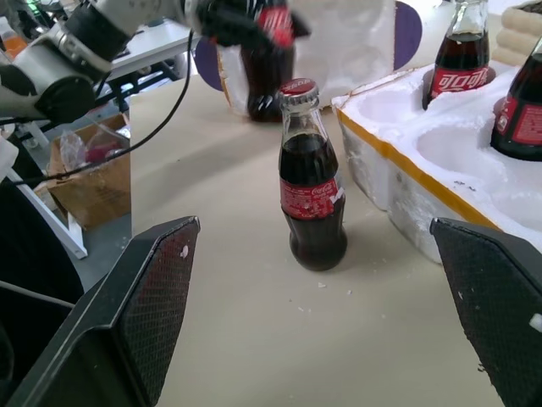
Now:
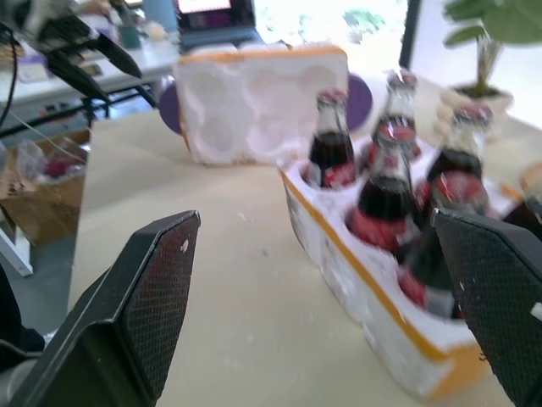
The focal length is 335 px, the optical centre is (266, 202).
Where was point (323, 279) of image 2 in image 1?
[392, 222]
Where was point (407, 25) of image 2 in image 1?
out of view
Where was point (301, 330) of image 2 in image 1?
[373, 273]
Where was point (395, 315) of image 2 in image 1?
hidden
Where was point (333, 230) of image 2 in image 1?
[407, 159]
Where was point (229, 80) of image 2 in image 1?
hidden
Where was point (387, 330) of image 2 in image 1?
hidden
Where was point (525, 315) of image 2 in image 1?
on the gripper
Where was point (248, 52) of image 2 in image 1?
out of view
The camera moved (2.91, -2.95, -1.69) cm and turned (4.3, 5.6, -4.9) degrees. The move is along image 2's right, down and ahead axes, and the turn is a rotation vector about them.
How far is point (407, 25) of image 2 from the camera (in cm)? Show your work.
In image 1: out of view, so can't triangulate
Depth: about 97.4 cm
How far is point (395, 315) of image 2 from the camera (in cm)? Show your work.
In image 1: hidden, so can't triangulate
Depth: about 23.3 cm
